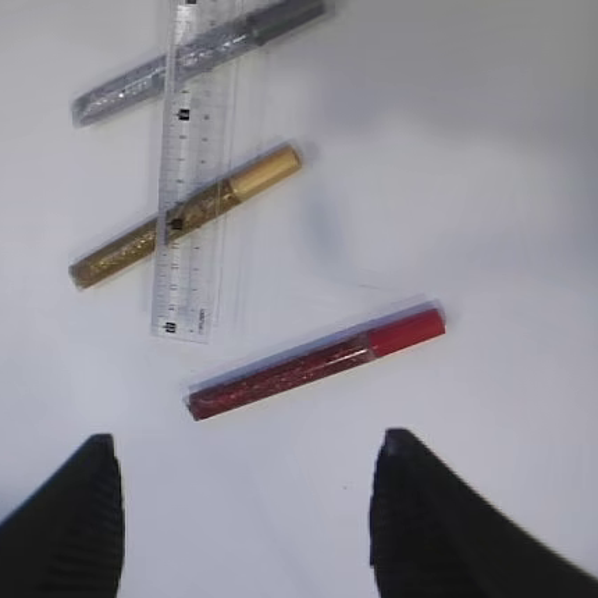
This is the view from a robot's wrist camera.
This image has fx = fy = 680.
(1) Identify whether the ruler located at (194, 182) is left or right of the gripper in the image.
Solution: left
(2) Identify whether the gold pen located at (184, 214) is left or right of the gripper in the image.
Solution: left
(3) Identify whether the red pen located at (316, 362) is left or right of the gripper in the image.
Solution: right
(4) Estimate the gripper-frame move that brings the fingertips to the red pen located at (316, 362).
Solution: 3.7 cm right, 8.0 cm down and 17.6 cm forward
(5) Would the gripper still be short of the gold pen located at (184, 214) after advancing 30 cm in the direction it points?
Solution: nope
